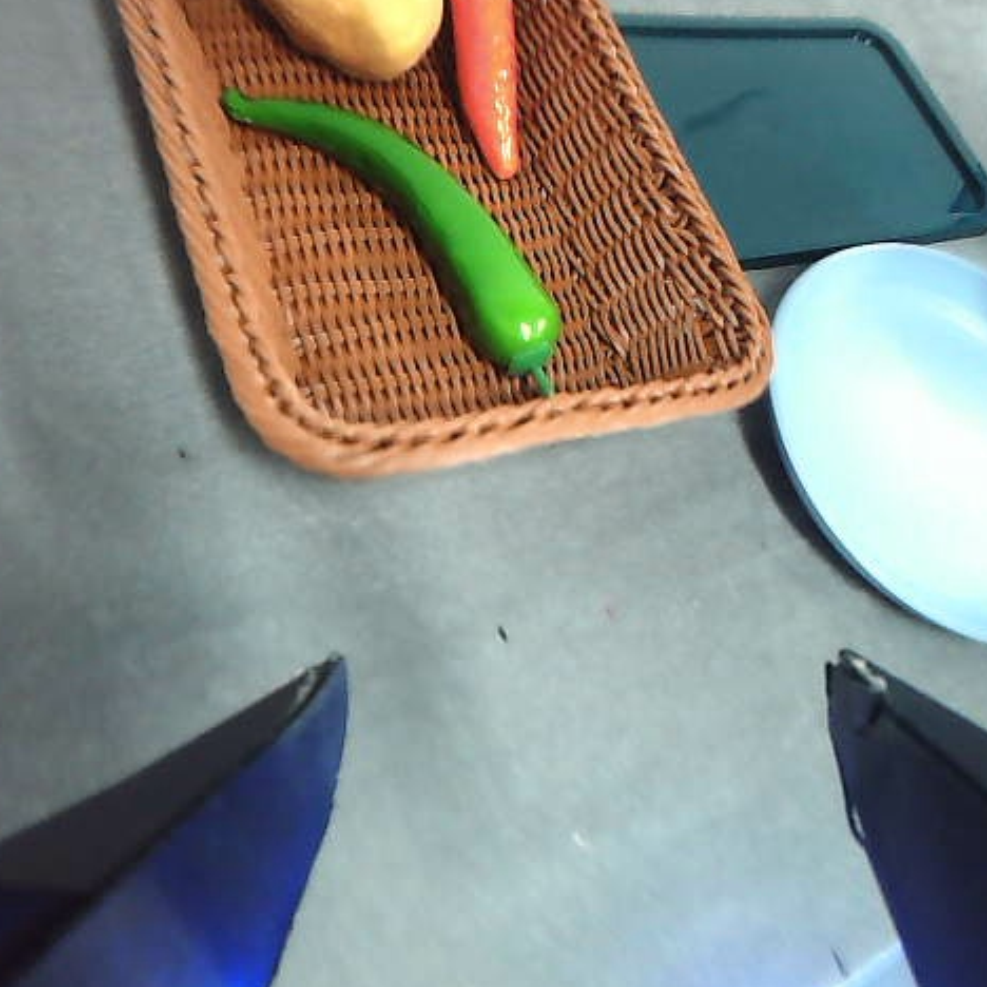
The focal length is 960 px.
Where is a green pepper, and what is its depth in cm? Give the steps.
Position in the image: (418, 220)
Endpoints: (292, 99), (556, 348)
Size in the image = √((556 - 292)² + (348 - 99)²) = 363 px
True size ≈ 14.3 cm
Depth = focal length · true size / size in the image = 960 · 14.3 / 363 = 37.8 cm
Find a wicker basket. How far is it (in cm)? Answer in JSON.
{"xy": [207, 281], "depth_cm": 28.5}
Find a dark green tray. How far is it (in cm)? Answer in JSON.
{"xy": [808, 133], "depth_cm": 52.5}
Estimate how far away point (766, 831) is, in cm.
33.6
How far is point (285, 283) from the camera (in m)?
0.351
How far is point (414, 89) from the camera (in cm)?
41.8
